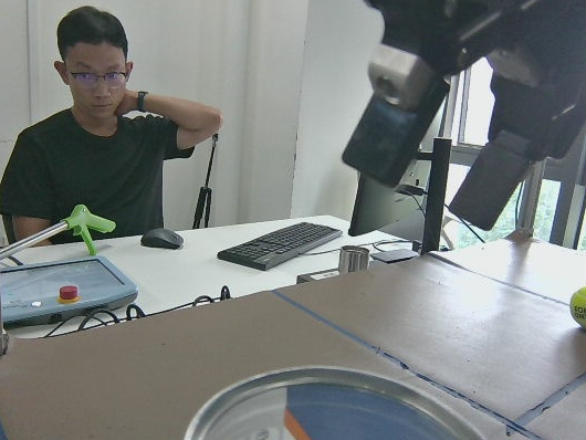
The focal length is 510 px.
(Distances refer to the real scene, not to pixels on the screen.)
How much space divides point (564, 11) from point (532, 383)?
1.550ft

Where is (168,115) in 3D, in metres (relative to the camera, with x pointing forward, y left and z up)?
(1.346, 0.324, 0.273)

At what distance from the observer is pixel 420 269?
976 millimetres

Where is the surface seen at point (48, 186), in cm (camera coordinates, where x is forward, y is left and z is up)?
(124.2, 59.0, 8.1)

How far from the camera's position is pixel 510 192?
0.985ft

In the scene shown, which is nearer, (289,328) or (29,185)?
(289,328)

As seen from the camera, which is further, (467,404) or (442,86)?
(467,404)

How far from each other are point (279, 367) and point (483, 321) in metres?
0.346

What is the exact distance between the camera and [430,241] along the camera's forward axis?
1.172 meters

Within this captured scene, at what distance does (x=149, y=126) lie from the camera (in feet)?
4.527

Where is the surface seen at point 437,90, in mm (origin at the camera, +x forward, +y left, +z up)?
(232, -65, 59)

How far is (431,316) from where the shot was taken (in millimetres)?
750

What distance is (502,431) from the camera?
0.486m

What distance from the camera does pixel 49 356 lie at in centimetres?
55.4

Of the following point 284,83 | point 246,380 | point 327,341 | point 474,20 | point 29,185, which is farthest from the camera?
point 284,83

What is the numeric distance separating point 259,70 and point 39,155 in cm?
132.6

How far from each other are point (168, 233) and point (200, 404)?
84.9cm

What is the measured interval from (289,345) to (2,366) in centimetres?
31.0

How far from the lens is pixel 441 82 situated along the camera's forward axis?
232mm

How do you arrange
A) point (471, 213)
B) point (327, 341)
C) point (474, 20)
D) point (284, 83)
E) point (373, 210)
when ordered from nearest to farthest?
1. point (474, 20)
2. point (471, 213)
3. point (327, 341)
4. point (373, 210)
5. point (284, 83)

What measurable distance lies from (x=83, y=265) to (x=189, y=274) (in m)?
0.211

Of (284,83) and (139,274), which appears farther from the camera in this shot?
(284,83)

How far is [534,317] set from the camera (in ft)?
2.552
